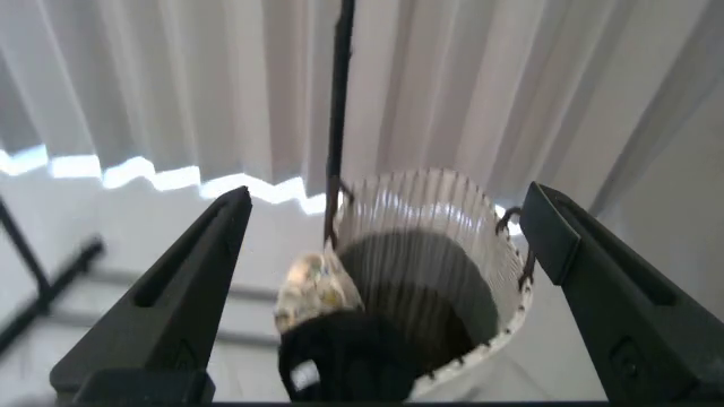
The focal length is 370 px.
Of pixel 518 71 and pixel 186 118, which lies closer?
pixel 518 71

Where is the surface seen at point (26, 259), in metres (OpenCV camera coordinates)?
(-0.804, 0.136, 0.876)

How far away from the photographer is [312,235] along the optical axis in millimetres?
1248

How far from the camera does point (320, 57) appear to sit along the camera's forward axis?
42.77 inches

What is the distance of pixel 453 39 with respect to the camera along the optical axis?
3.353 feet

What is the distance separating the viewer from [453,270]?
2.853ft

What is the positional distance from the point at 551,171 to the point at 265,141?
3.195 ft

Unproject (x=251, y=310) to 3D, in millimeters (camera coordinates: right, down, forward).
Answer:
(-291, 291, 997)

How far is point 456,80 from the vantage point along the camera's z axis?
1087 millimetres

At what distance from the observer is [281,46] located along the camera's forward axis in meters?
1.086

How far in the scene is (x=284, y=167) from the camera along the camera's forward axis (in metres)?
1.324

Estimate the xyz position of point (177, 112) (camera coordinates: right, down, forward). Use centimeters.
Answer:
(-62.5, -31.3, 125.6)

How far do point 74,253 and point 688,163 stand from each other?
1821mm

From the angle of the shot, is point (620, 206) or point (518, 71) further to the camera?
point (620, 206)

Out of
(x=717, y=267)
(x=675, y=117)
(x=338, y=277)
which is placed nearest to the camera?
(x=338, y=277)

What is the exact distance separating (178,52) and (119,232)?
59.6 cm

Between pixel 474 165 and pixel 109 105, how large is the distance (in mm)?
1271

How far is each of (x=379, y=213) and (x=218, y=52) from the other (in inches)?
29.39

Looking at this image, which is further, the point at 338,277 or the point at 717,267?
the point at 717,267

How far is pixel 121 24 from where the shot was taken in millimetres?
1090

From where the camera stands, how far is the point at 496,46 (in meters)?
1.026

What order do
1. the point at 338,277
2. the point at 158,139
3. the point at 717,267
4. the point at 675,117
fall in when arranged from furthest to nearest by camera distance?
the point at 158,139
the point at 675,117
the point at 717,267
the point at 338,277

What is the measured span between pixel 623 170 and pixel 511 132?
41.1 centimetres
